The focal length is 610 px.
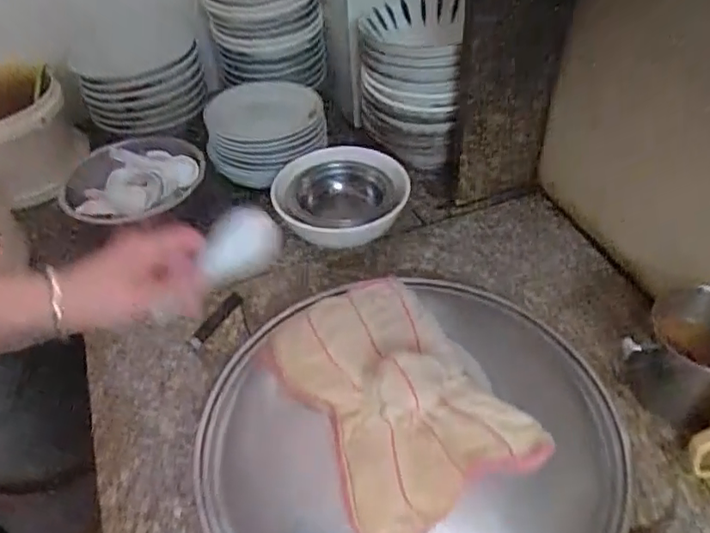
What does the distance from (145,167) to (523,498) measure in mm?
663

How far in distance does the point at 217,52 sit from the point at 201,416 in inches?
25.43

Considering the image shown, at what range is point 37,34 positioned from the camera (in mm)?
974

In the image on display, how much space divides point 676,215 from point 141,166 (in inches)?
33.71

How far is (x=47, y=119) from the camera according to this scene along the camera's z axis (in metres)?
0.936

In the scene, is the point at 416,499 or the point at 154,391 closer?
the point at 416,499

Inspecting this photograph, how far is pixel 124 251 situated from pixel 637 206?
84.9 centimetres

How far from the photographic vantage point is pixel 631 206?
1.018 meters

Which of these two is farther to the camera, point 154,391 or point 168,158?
point 168,158

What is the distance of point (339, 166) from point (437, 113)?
151mm

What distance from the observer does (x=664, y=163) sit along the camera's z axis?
37.32 inches

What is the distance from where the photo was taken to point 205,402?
64.2 centimetres

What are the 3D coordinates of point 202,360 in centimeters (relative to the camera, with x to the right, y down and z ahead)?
(-17.5, 10.8, 68.7)

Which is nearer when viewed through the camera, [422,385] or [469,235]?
[422,385]

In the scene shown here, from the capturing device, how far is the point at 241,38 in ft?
3.046

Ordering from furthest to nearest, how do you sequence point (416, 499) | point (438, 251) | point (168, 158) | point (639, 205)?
point (639, 205)
point (168, 158)
point (438, 251)
point (416, 499)

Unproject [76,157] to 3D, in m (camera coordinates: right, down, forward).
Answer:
(-0.430, -0.167, 0.932)

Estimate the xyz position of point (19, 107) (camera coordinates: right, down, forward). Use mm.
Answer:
(-524, -248, 944)

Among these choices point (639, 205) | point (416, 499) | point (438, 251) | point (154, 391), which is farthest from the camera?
point (639, 205)

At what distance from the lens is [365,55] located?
0.913 m

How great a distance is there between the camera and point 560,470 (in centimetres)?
63.1

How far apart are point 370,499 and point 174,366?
317 millimetres

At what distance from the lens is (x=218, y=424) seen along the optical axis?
2.002 ft
